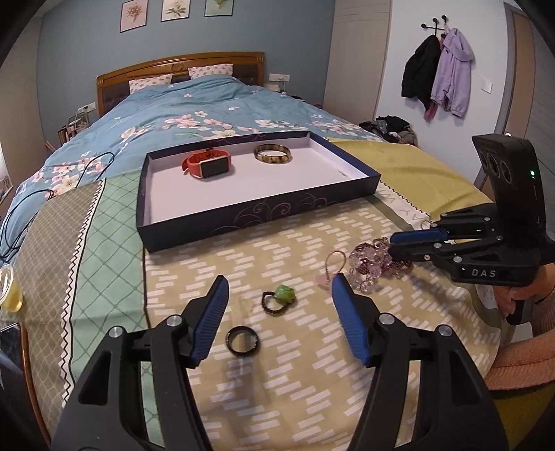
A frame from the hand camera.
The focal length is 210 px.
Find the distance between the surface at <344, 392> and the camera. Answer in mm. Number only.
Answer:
100
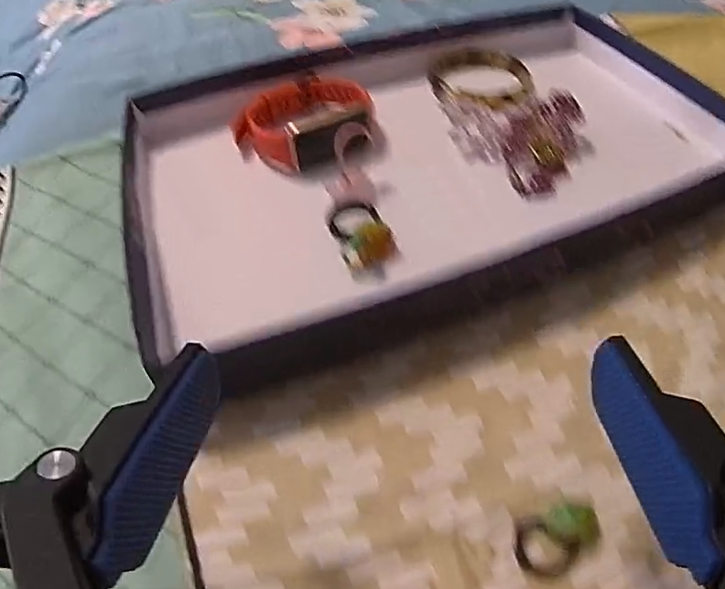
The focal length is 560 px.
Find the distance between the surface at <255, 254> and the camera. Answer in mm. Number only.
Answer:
236
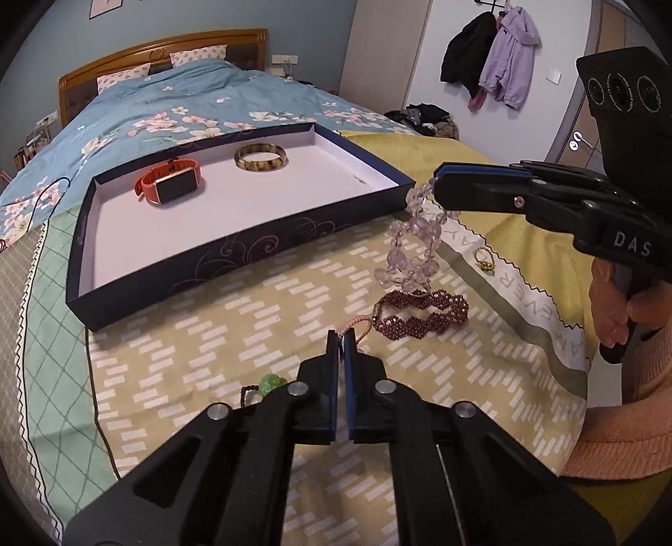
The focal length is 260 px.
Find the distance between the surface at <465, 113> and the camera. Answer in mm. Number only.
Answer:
1353
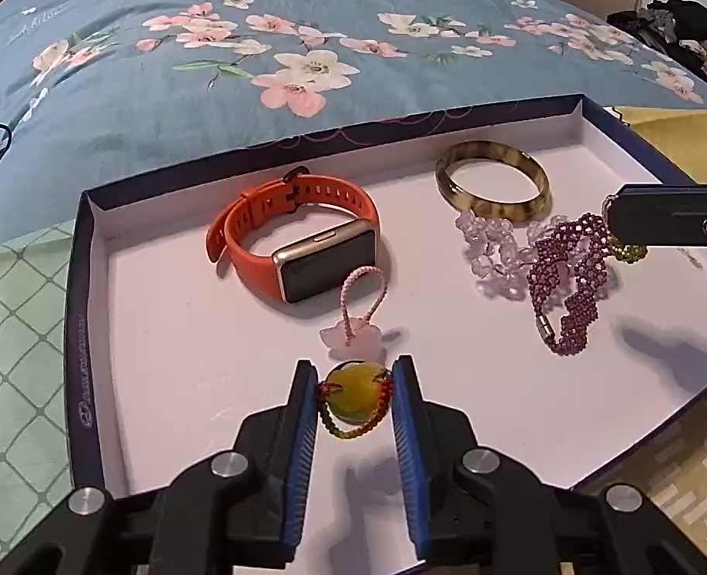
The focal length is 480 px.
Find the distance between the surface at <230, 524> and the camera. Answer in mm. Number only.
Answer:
71
